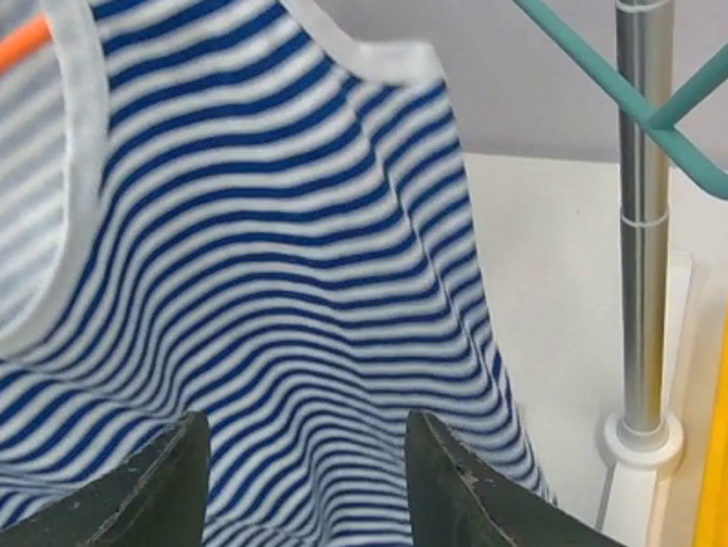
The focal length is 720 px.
[request] Need the closer of the point at (657,32) and the point at (39,81) to the camera.
A. the point at (657,32)
B. the point at (39,81)
[reply] B. the point at (39,81)
[request] In this image, is the point at (489,231) over 1000 millimetres away from the camera?
A. Yes
B. No
[reply] B. No
[request] Please tell me the depth of the point at (88,70) as seen from the camera.
A. 199 millimetres
B. 359 millimetres
C. 110 millimetres
[reply] A. 199 millimetres
[request] What is the distance between the point at (514,542) and the point at (657,32), measured point to point?
A. 173 millimetres
B. 268 millimetres
[reply] B. 268 millimetres
[request] How far does the point at (432,525) lie from the point of view of this shot?
A. 112 millimetres
B. 176 millimetres
C. 277 millimetres
[reply] A. 112 millimetres
[request] Compare the depth of the point at (319,119) and the point at (514,542); which is closer to the camera?
A. the point at (319,119)
B. the point at (514,542)
[reply] B. the point at (514,542)
[request] Measure how far the point at (88,70) and the point at (319,119) are from each other.
A. 66 millimetres
B. 121 millimetres
C. 36 millimetres
[reply] A. 66 millimetres
[request] How far is the point at (39,81) located from the point at (432,525)?
A. 54 millimetres
B. 79 millimetres
C. 170 millimetres
D. 116 millimetres
[reply] C. 170 millimetres
